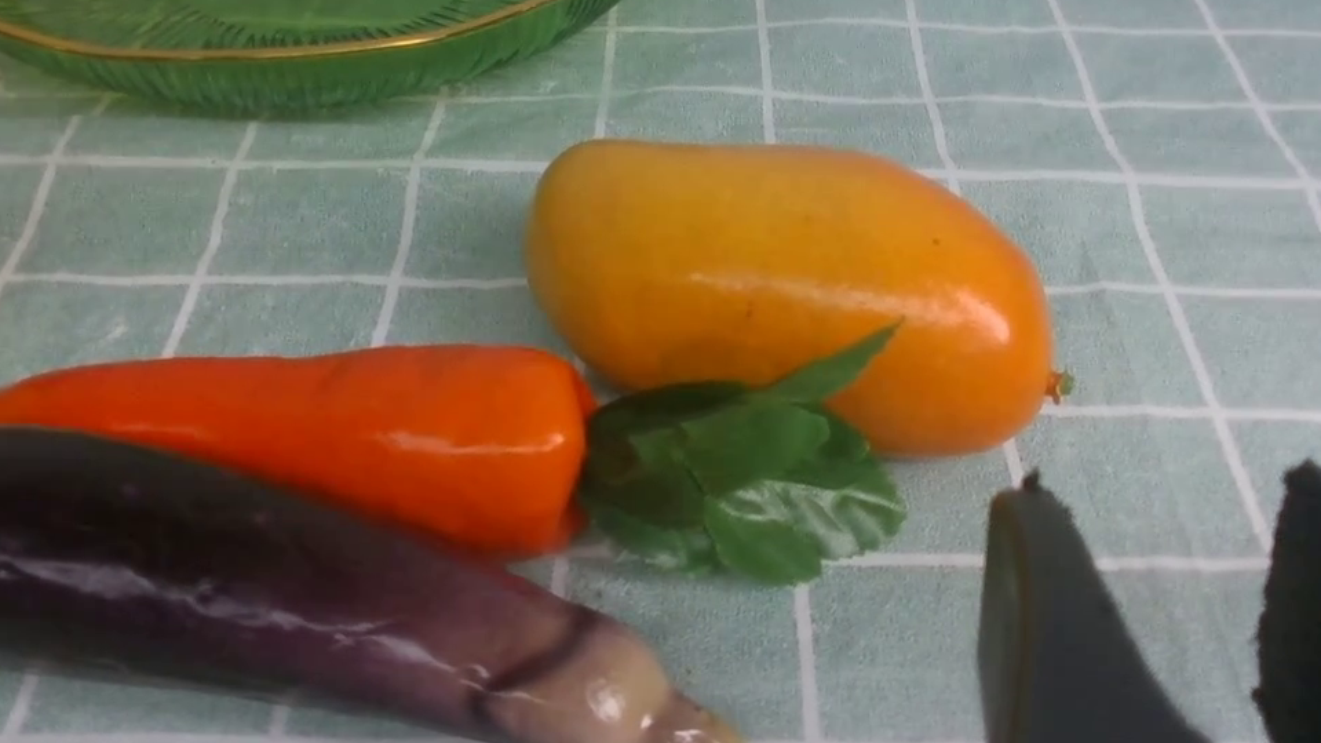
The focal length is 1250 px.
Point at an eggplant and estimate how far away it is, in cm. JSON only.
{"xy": [84, 552], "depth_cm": 21.1}
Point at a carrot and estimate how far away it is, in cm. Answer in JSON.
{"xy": [420, 432], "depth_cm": 23.6}
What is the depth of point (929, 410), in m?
0.251
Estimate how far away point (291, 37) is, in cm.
39.0
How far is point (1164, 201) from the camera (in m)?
0.346
